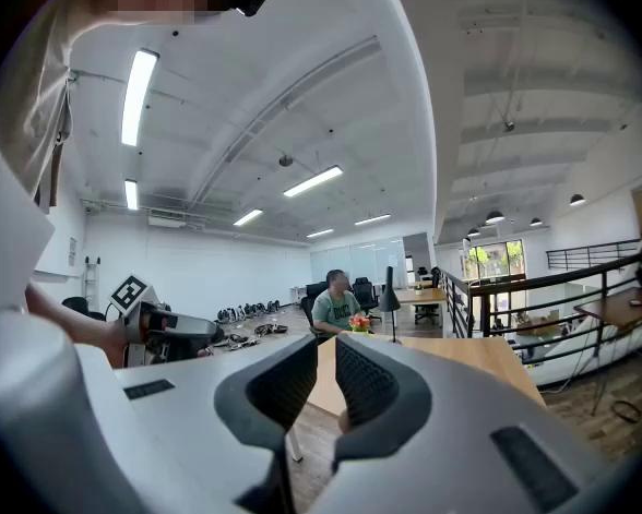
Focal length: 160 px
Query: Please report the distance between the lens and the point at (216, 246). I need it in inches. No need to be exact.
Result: 195
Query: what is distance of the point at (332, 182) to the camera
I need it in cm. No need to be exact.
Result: 417
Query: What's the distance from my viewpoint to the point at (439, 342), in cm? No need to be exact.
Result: 83
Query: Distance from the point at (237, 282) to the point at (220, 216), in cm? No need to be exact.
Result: 222
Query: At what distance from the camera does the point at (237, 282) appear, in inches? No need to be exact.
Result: 207
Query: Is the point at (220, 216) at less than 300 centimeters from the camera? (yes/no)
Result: no
